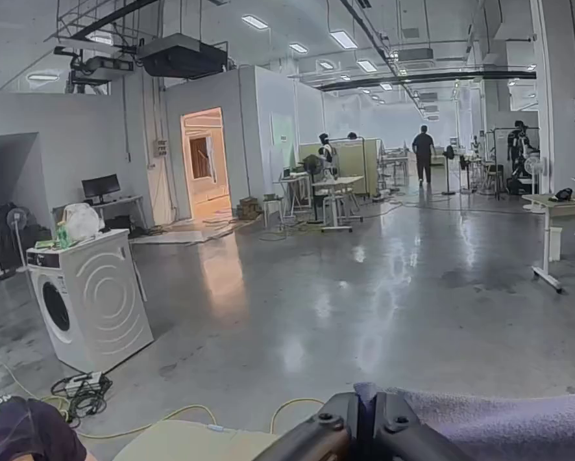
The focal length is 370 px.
Query: Work out how far the surface at (187,90) is from the camera's viewpoint.
Result: Estimated at 7.4 meters.
Query: Which is the more distant of the surface at (413,350) and the surface at (325,327)?
Result: The surface at (325,327) is further away.
Query: Which is farther out, the surface at (173,206) or the surface at (282,350)?
Result: It would be the surface at (173,206).
Query: Checking: how far is the surface at (371,354) from my camera right now?
Result: It's 2.1 meters away.
Query: Estimate how far from the lens the surface at (235,305) is.
Result: The surface at (235,305) sits about 3.3 meters away.
Query: how far the surface at (282,350) from the surface at (371,354)
Result: Best guess: 0.6 meters.
